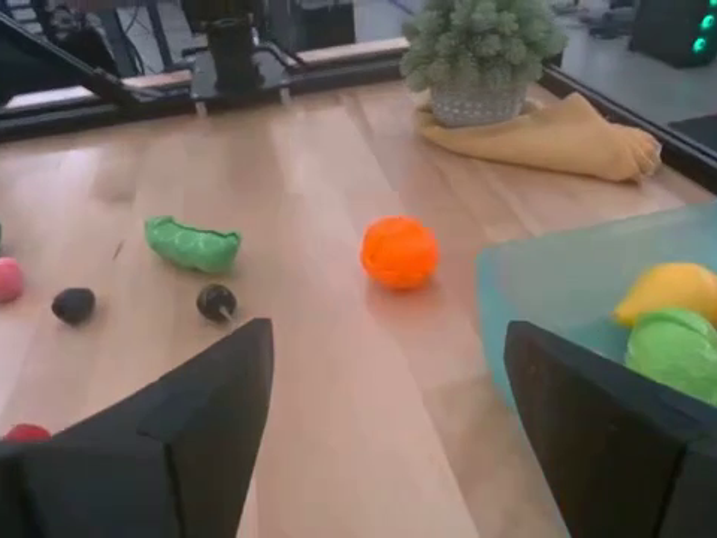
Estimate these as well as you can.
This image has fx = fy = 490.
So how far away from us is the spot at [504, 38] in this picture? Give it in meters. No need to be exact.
About 0.41 meters.
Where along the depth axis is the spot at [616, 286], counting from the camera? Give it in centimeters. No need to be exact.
About 29 centimeters.
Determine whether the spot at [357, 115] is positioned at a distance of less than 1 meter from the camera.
Yes.
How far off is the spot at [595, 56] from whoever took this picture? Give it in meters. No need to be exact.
About 3.13 meters.
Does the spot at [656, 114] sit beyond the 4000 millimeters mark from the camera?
No.
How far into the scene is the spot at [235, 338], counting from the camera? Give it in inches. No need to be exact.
About 4 inches.
